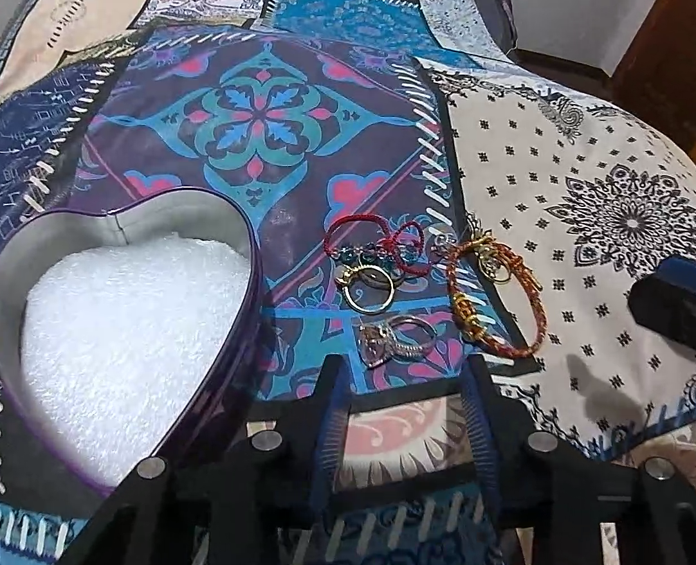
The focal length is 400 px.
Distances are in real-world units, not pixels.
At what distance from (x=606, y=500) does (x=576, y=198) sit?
0.684ft

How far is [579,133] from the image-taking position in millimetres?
245

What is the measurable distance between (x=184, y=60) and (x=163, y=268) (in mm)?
159

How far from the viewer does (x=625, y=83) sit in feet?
4.870

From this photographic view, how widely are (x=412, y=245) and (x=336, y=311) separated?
51 mm

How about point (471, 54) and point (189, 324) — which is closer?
point (189, 324)

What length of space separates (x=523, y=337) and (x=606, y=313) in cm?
5.4

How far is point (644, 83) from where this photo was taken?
1365 mm

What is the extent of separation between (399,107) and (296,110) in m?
0.058

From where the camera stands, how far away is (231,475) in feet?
0.234

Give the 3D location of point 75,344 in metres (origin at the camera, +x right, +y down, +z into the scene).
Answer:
(-0.082, 0.019, 0.096)

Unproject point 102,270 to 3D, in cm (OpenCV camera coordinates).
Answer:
(-8.3, -0.3, 11.4)

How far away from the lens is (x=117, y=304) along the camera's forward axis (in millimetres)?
107

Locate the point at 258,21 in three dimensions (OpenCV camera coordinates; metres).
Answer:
(-0.093, -0.240, 0.306)

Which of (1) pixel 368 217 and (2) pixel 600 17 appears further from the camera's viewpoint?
(2) pixel 600 17

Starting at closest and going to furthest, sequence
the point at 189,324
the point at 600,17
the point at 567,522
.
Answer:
the point at 567,522 < the point at 189,324 < the point at 600,17

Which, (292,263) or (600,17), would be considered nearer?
(292,263)

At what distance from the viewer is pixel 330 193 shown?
18.0cm

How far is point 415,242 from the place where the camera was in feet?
0.603

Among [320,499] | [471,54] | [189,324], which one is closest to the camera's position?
[320,499]

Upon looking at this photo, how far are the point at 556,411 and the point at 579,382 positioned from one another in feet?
0.085

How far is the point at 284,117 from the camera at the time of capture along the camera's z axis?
0.187 metres

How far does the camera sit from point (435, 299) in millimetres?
166
